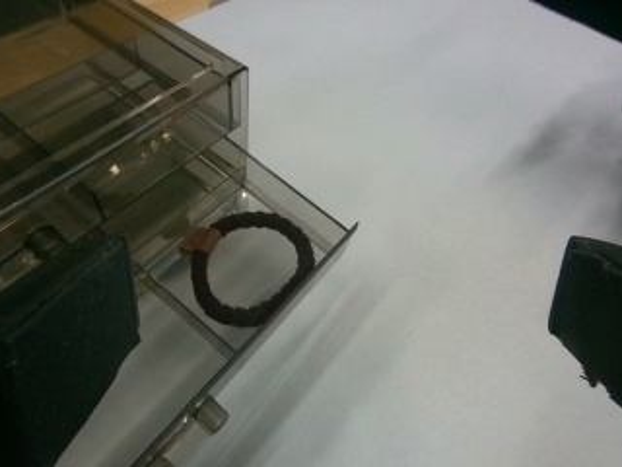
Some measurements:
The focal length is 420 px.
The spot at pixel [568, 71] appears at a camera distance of 409 millimetres.
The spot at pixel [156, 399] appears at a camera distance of 201 millimetres.
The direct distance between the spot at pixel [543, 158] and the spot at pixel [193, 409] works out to 315 millimetres.
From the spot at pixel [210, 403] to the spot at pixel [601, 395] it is 213 millimetres.
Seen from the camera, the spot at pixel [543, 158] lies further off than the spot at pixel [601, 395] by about 102 millimetres.
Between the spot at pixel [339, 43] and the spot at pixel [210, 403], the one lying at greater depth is the spot at pixel [339, 43].
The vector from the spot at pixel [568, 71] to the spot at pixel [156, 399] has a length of 451 millimetres.
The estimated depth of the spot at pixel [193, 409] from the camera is 151 millimetres.
